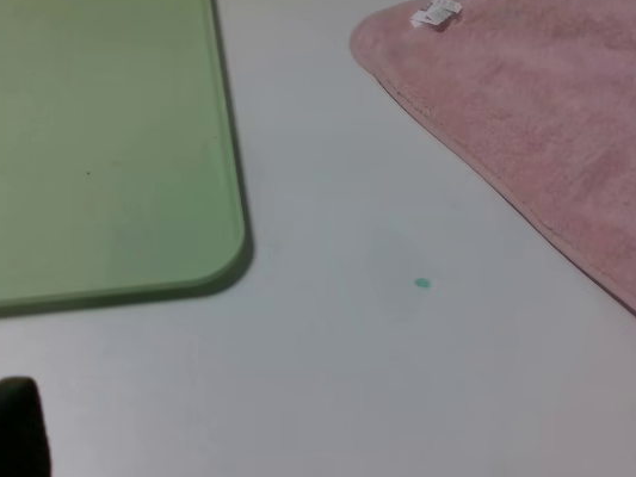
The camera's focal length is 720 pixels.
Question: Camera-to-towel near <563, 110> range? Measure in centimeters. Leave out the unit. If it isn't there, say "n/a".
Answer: 46.0

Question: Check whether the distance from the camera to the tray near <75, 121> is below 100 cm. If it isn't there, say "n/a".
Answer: Yes.

